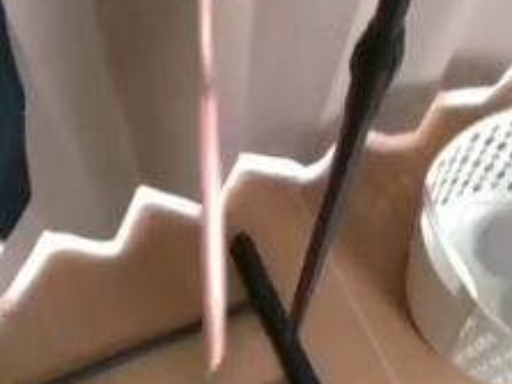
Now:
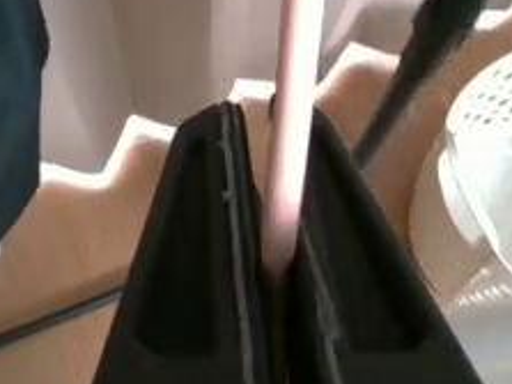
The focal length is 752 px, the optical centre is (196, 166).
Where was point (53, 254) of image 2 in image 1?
[66, 319]
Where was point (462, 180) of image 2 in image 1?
[442, 237]
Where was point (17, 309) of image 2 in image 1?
[31, 371]
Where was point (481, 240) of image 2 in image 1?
[461, 290]
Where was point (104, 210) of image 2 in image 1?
[115, 276]
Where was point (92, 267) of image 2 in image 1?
[104, 332]
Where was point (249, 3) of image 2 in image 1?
[243, 79]
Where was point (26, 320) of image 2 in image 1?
[40, 382]
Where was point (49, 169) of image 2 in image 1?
[62, 238]
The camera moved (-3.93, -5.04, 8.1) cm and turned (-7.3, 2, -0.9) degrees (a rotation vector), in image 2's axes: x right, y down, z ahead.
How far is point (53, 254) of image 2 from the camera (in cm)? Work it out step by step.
Same point in image 1: (66, 319)
Lens distortion: small
With the camera's turn undone = (66, 319) rotated by (7.3, -2, 0.9) degrees = (40, 220)
Disparity in y = 220 - 254 = -34 px
Pixels from centre = 220 - 166 = 54 px
Depth = (focal length · move down - pixels from centre · move ahead) / disparity = (752 · (-5.04) - 54 · 8.1) / (-34) = (-3790.08 - 437.4) / (-34) = -4227.48 / (-34) = 124.3 cm
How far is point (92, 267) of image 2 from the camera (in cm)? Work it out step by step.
Same point in image 1: (104, 332)
Lens distortion: small
With the camera's turn undone = (104, 332) rotated by (7.3, -2, 0.9) degrees = (77, 233)
Disparity in y = 233 - 267 = -34 px
Pixels from centre = 233 - 166 = 67 px
Depth = (focal length · move down - pixels from centre · move ahead) / disparity = (752 · (-5.04) - 67 · 8.1) / (-34) = (-3790.08 - 542.7) / (-34) = -4332.78 / (-34) = 127.4 cm
